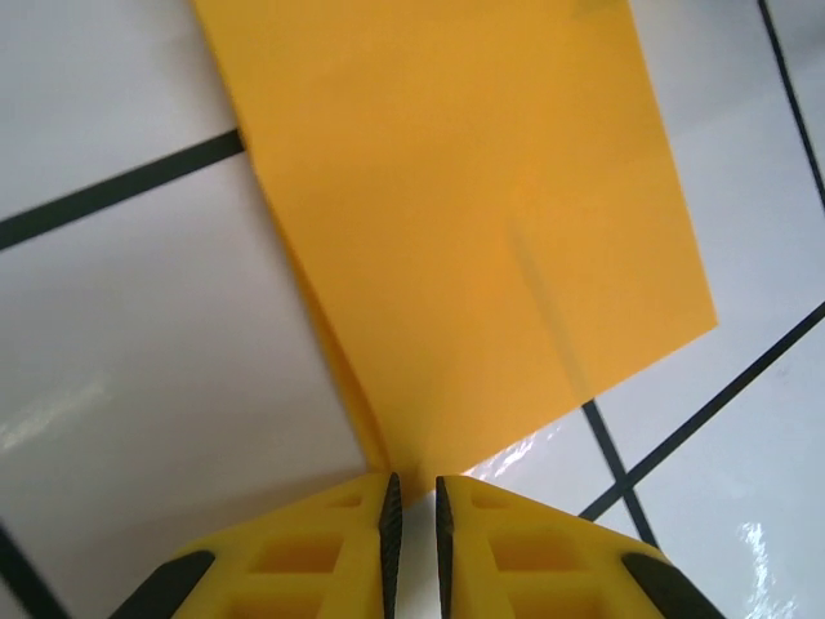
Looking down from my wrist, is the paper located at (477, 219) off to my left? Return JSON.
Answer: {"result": false}
